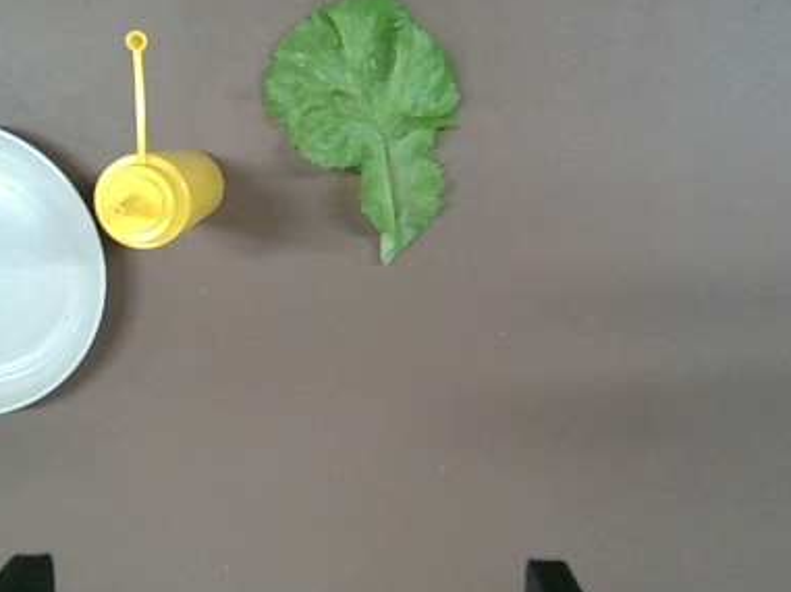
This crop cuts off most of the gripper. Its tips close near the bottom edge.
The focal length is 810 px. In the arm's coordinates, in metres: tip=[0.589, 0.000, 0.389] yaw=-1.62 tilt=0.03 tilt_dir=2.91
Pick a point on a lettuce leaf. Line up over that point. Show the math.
Lettuce leaf: pixel (366, 106)
Going straight down, the gripper lands at: (331, 289)
Error right in the image ≈ 0.024 m
Error up in the image ≈ 0.119 m
Image right, in the arm's axes = (cos(yaw), sin(yaw)) = (cos(-1.62), sin(-1.62)) = (-0.049, -0.999)
Image up, in the arm's axes = (-sin(yaw), cos(yaw)) = (0.999, -0.049)
Move = error right × image right + error up × image up = 0.024 × (-0.049, -0.999) + 0.119 × (0.999, -0.049) = (0.118, -0.030) m
Goal = tip + move = (0.589, 0.000) + (0.118, -0.030) = (0.707, -0.030) m
Length of the move = √(0.118² + (-0.030)²) = 0.122 m
Already lined up (within 0.02 m)? 0.122 ≥ 0.02, so no
